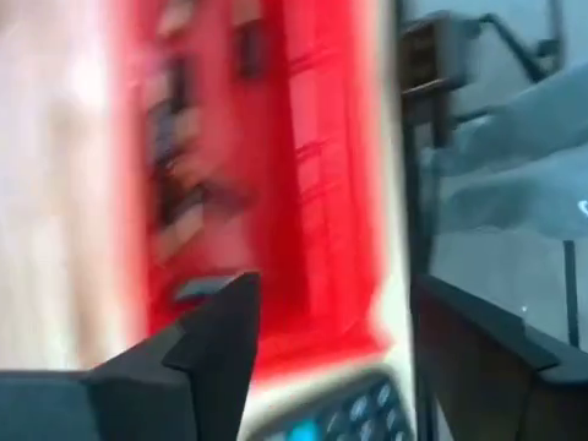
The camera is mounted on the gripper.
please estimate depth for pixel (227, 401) Roughly 7.5 cm.
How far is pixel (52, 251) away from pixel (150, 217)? Roughly 5.3 cm.
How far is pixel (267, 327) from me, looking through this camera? Roughly 23.8 cm.
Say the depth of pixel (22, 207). Roughly 21.1 cm.
